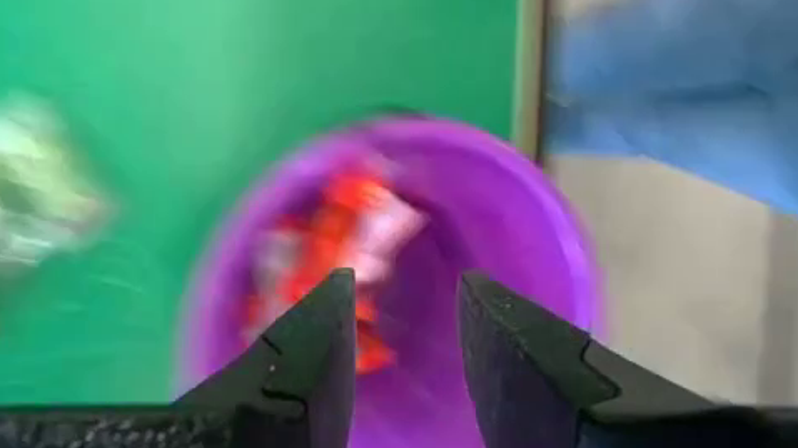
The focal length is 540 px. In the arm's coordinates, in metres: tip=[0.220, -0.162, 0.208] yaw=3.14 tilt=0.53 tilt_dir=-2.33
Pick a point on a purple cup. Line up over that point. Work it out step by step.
Purple cup: at (501, 229)
Spot straight below the gripper: (241, 244)
Gap right in the image: about 0.101 m
Gap up in the image: about 0.009 m
Image right, in the arm's axes = (cos(yaw), sin(yaw)) = (cos(3.14), sin(3.14)) = (-1.000, 0.002)
Image up, in the arm's axes = (-sin(yaw), cos(yaw)) = (-0.002, -1.000)
Move = gap right * image right + gap up * image up = 0.101 * (-1.000, 0.002) + 0.009 * (-0.002, -1.000) = (-0.101, -0.009) m
New position = tip + move = (0.220, -0.162) + (-0.101, -0.009) = (0.119, -0.171) m
Length of the move = sqrt((-0.101)^2 + (-0.009)^2) = 0.101 m
Lined up to begin with (within 0.02 m)? 0.101 >= 0.02, so no
